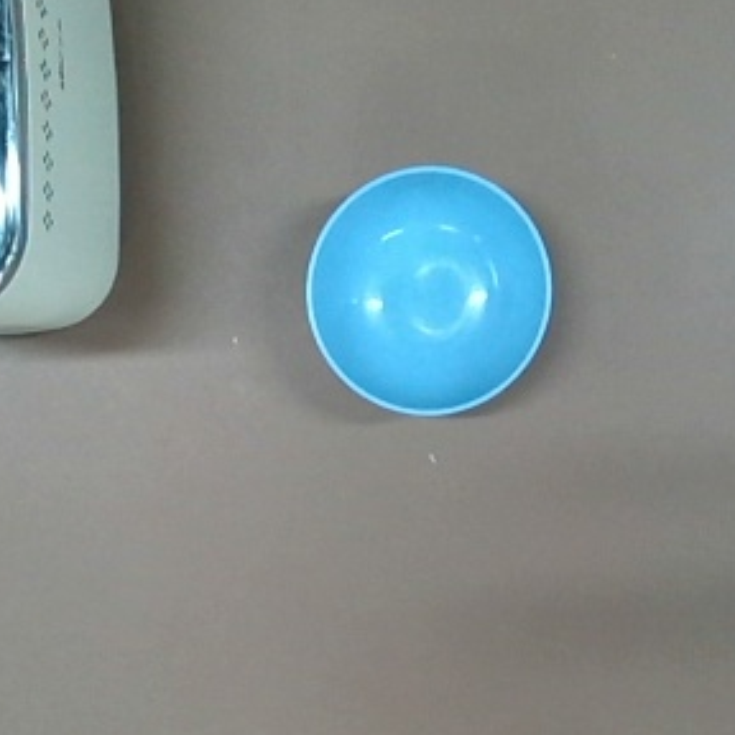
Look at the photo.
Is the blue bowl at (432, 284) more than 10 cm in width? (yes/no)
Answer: Yes.
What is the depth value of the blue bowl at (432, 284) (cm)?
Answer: 58.1 cm.
